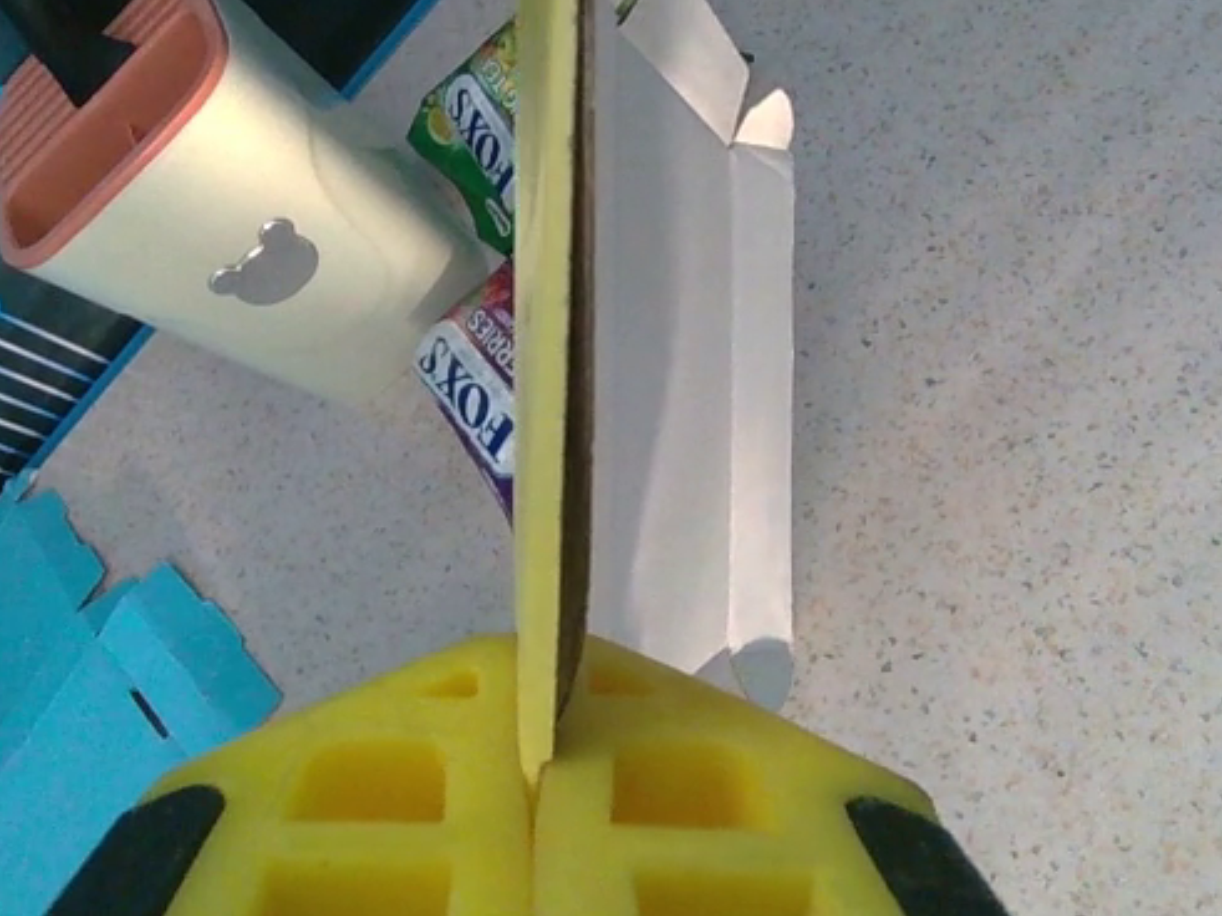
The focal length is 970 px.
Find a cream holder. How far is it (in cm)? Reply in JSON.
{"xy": [222, 235], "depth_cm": 40.6}
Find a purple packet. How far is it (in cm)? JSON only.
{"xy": [471, 389], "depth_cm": 44.2}
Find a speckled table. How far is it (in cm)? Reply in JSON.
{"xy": [1071, 359], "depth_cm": 35.8}
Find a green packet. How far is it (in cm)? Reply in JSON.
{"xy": [471, 135], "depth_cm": 53.4}
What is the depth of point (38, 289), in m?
0.637
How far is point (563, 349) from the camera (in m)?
0.064
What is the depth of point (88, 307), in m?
0.664
